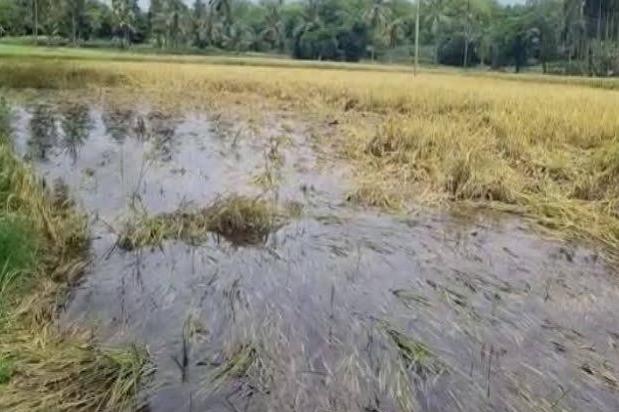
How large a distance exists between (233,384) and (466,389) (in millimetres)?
1171

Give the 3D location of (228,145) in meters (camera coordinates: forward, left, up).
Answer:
(10.98, 1.40, 1.05)

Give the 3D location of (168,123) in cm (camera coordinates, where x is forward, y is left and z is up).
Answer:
(1348, 299, 175)

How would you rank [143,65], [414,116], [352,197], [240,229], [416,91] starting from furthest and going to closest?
[143,65] > [416,91] > [414,116] > [352,197] > [240,229]

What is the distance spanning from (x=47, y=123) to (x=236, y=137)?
154 inches

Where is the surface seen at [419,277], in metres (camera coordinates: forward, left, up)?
(4.97, -0.85, -0.56)

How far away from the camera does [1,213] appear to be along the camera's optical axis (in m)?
4.75

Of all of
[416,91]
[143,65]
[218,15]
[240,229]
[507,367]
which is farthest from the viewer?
[218,15]

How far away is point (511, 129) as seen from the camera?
1069 centimetres

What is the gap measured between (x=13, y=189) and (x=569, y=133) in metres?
8.28

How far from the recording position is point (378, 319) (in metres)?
4.06

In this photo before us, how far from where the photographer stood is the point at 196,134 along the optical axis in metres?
12.2

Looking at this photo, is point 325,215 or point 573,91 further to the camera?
point 573,91

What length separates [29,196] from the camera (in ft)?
18.4

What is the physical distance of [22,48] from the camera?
40237 millimetres

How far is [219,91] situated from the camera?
67.2ft

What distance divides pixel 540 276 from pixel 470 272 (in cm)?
54

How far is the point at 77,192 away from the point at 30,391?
4.71 metres

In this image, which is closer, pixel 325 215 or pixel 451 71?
pixel 325 215

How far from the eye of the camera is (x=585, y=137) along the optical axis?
33.0 feet

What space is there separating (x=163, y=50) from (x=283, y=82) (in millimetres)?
35681

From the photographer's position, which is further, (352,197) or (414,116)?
(414,116)

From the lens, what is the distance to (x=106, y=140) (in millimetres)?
11032
